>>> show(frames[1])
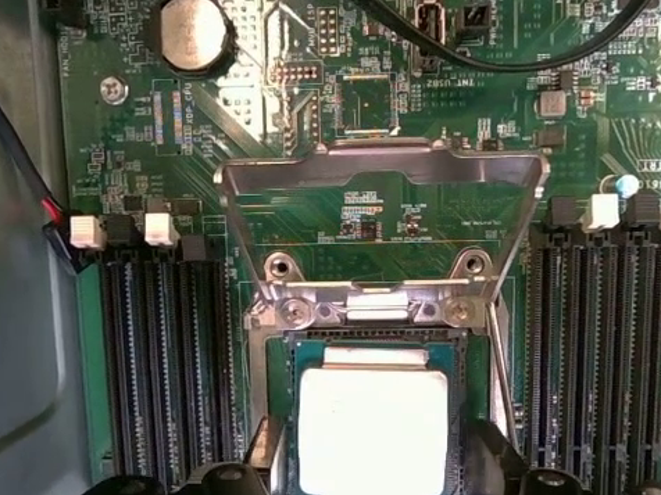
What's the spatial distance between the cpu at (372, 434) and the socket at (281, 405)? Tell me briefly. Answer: ~3 cm
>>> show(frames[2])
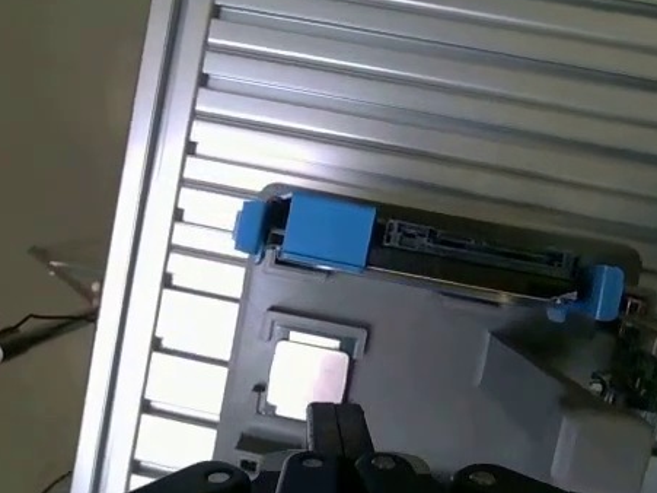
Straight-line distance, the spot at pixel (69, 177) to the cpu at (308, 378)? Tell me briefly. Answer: Just about 106 cm.
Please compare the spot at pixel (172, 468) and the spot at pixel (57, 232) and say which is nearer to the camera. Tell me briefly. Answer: Going with the spot at pixel (172, 468).
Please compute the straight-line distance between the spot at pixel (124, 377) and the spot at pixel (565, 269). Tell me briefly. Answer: Somewhere around 27 cm.
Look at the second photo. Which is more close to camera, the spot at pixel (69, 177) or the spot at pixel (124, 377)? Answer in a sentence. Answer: The spot at pixel (124, 377) is the nearer one.
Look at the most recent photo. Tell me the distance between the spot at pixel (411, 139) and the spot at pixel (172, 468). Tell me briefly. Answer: Just about 24 cm.
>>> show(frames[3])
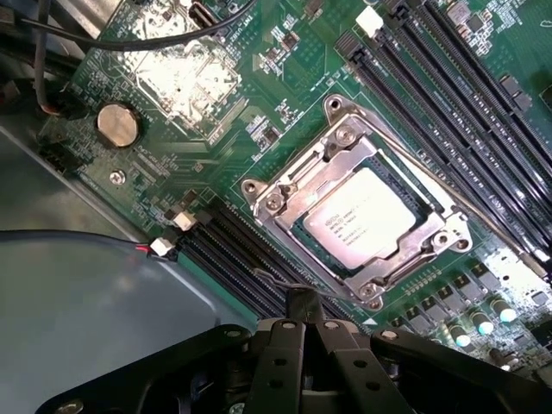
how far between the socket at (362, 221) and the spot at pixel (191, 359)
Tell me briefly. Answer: Somewhere around 10 cm.
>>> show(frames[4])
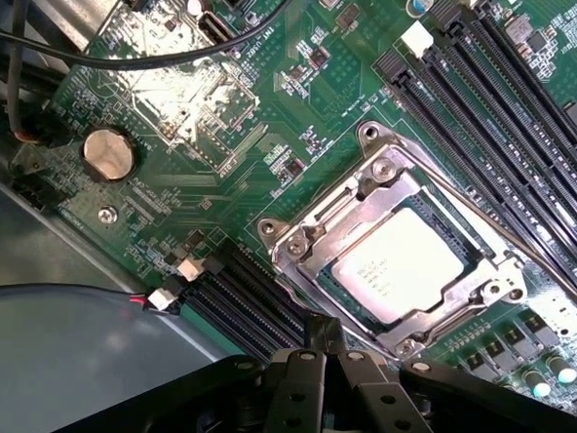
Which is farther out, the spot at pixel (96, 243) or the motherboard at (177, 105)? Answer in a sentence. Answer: The spot at pixel (96, 243) is further away.
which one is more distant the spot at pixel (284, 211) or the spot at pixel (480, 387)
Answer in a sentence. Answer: It's the spot at pixel (284, 211).
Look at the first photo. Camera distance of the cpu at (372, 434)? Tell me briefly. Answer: Looks like 15 cm.
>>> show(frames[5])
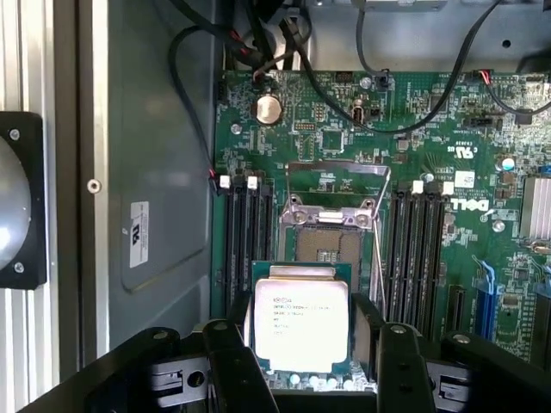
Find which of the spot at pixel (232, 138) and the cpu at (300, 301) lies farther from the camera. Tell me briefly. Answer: The spot at pixel (232, 138), I'd say.
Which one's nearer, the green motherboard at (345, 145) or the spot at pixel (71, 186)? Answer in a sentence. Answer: That would be the spot at pixel (71, 186).
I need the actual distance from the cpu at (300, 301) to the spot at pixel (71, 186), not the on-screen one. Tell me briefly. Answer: 10 cm or so.
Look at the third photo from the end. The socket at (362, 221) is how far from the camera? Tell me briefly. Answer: 16 cm, roughly.
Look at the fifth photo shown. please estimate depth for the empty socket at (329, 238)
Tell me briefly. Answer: About 25 cm from the camera.
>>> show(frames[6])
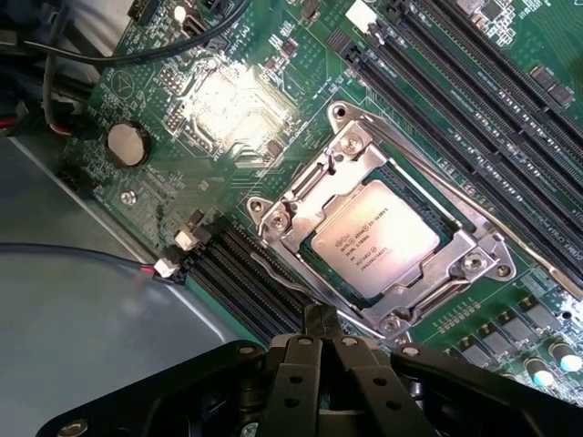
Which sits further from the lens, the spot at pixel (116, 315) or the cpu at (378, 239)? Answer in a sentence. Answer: The spot at pixel (116, 315), it's more distant.
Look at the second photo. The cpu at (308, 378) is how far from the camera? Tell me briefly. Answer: About 32 cm.
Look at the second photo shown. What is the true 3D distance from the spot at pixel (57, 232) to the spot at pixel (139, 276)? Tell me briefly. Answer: Around 98 cm, point to point.
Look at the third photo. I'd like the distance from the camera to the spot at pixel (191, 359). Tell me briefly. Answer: Maybe 9 cm.
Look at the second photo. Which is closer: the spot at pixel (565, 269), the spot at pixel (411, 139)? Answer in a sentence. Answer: The spot at pixel (565, 269) is nearer.
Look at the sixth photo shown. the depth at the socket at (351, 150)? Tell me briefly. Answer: 14 cm or so.
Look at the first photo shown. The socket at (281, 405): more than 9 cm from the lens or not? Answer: yes
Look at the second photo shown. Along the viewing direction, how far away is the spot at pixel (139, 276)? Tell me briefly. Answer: About 34 cm from the camera.
